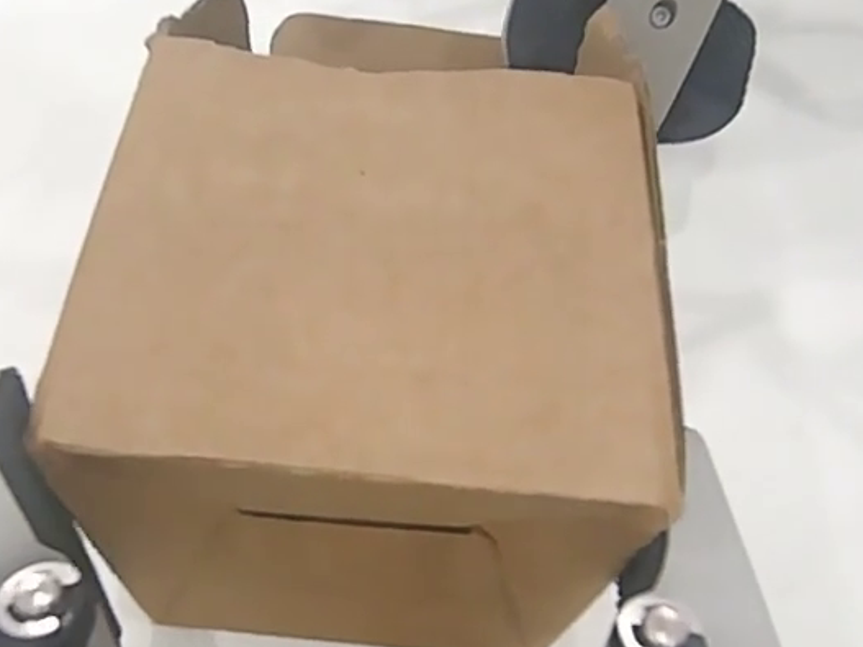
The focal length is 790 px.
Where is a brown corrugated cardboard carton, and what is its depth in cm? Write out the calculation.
Position in the image: (362, 377)
Edges: (70, 285), (675, 358)
Apparent span = sqrt((675 - 70)^2 + (358 - 285)^2) = 609 px
True span: about 7.7 cm
Depth = focal length * true span / apparent span = 790 * 7.7 / 609 = 10.0 cm
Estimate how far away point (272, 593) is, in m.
0.133
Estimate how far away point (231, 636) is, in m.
0.162
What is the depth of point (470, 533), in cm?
10.1
